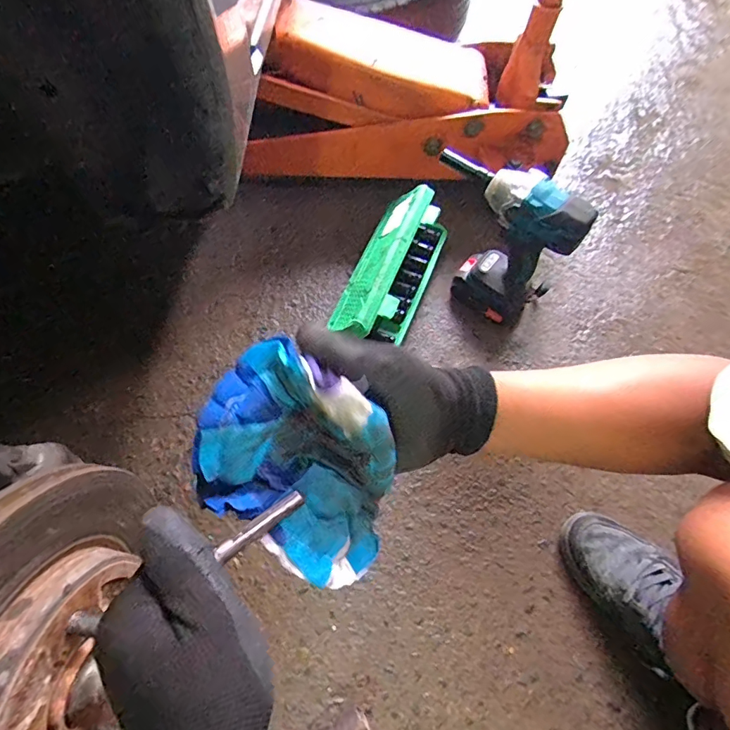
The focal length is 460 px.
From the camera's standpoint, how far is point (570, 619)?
573mm

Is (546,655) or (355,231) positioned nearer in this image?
(546,655)

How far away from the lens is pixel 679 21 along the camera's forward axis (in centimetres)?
110.6

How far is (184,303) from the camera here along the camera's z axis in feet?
2.45

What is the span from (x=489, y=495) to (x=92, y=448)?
55.5 centimetres

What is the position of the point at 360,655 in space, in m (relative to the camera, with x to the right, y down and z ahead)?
(-0.006, 0.354, 0.554)

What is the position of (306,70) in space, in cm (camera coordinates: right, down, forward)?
(-8.7, -43.4, 69.2)

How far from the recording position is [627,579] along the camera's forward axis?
1.782ft

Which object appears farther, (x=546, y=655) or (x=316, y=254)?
(x=316, y=254)

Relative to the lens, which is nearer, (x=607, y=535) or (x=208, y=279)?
(x=607, y=535)

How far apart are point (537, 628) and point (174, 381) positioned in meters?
0.61

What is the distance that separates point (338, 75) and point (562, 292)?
48.3 cm

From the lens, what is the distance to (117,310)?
693 mm

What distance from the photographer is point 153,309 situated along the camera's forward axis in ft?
2.38

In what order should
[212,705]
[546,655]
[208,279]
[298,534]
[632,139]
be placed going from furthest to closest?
[632,139] > [208,279] > [546,655] > [298,534] > [212,705]

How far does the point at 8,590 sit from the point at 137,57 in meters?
0.59

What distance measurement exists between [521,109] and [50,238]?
0.72 meters

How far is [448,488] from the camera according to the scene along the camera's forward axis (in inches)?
25.03

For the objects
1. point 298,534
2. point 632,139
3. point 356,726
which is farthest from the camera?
point 632,139

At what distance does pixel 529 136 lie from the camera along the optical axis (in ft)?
2.42

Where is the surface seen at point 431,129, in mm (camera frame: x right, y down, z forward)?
(104, -372, 743)

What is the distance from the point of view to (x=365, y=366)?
25.8 cm

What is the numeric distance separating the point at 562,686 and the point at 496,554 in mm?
160
